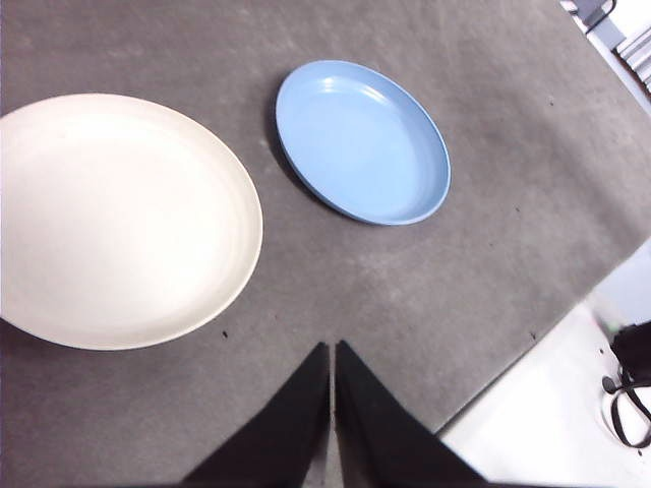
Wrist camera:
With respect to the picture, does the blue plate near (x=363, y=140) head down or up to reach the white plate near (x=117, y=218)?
down
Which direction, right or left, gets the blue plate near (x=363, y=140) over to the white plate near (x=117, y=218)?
left
